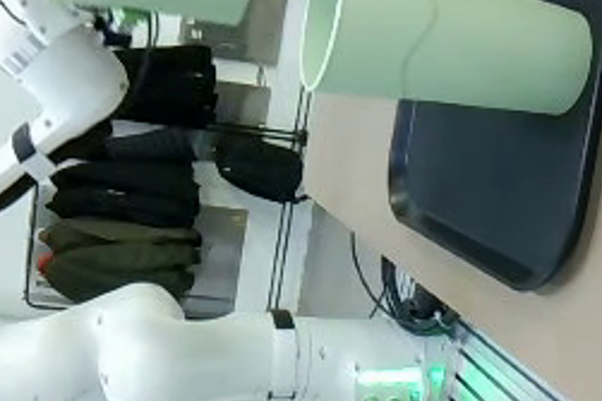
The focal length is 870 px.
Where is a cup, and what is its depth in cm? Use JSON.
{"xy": [396, 27], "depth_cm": 45.3}
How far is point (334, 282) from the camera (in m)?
4.11
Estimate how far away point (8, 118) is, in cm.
413.2
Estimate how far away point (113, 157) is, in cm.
411.1
